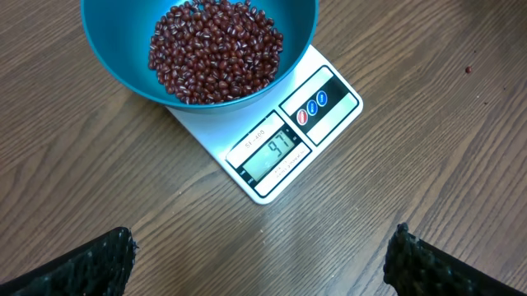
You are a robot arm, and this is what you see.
What is the Euclidean distance from the gripper fingertips to the blue bowl at (116, 49)? Answer in a sentence.
Answer:
The blue bowl at (116, 49) is located 7.5 inches from the end effector's fingertips.
So is the scale at (248, 143) left of the fingers, or right of them? Answer in a sentence.
Answer:
For alignment with the scale at (248, 143), the direction of travel is left.
How far ahead of your fingertips is the scale at (248, 143), counting only the way the gripper faces? Answer in a sentence.
Answer:
In the pointing direction, the distance still to close between the jaws and the scale at (248, 143) is 6.3 inches.
